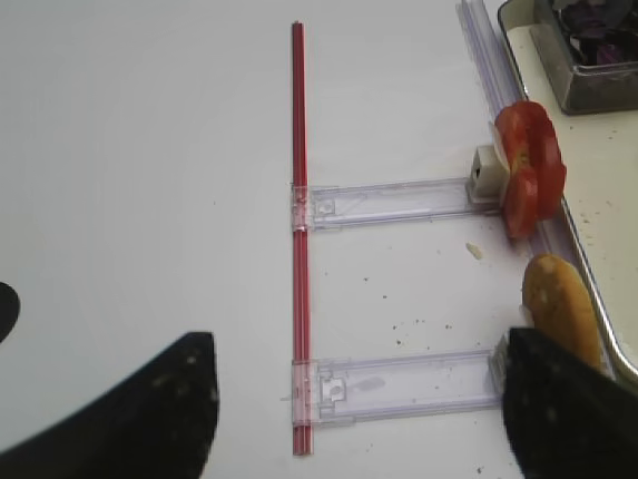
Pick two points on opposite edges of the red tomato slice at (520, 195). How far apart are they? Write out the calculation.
Real size ≈ 4.5 cm
Opposite edges: (520, 168), (520, 237)
Size in pixels = 237 − 168 = 69 px
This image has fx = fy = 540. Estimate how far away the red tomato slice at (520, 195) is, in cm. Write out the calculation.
Distance from the camera = focal length × real size / size in pixels = 540 × 4.5 / 69 = 35.2 cm
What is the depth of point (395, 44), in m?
0.511
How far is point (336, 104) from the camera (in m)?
0.471
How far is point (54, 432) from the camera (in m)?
0.077
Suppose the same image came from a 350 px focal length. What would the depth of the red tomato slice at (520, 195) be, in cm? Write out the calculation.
Distance from the camera = focal length × real size / size in pixels = 350 × 4.5 / 69 = 22.8 cm
